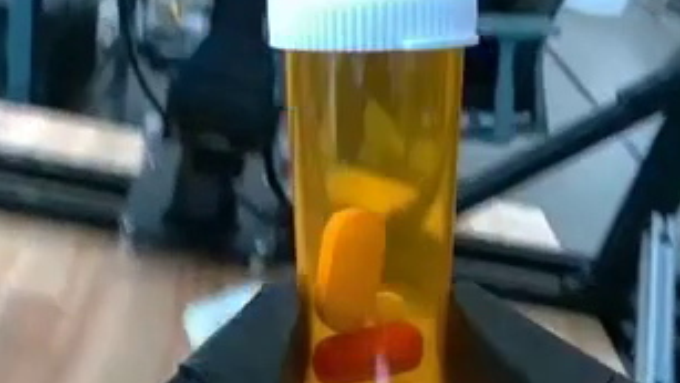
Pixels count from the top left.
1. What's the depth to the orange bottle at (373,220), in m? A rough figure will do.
0.09 m
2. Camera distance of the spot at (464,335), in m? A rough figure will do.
0.09 m
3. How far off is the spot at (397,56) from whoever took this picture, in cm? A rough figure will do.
9 cm
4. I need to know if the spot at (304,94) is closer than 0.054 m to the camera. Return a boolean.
false
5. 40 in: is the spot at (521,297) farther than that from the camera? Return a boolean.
false
